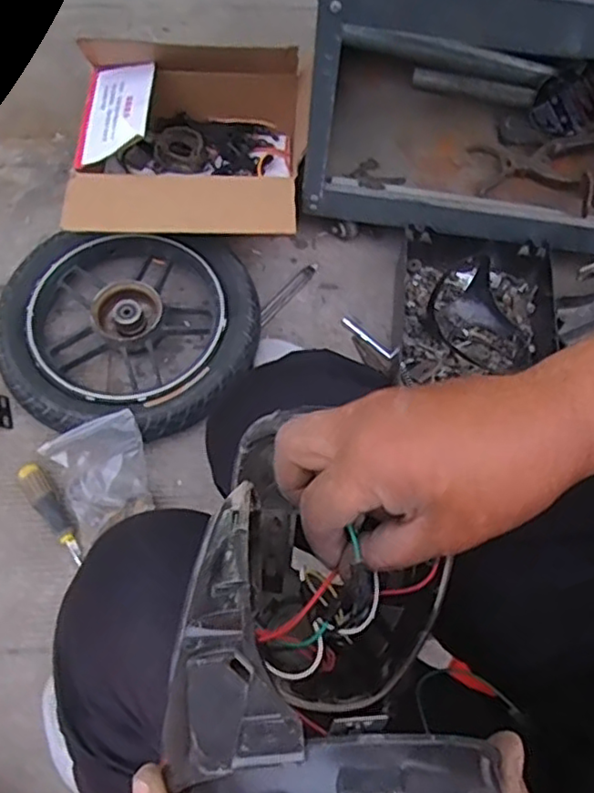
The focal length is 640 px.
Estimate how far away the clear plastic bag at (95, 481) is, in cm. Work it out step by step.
Endpoints: (80, 425), (124, 519)
True size ≈ 13.0 cm
Size in the image = sqrt((124 - 80)^2 + (519 - 425)^2) = 104 px
Distance = focal length * true size / size in the image = 640 * 13.0 / 104 = 80.0 cm
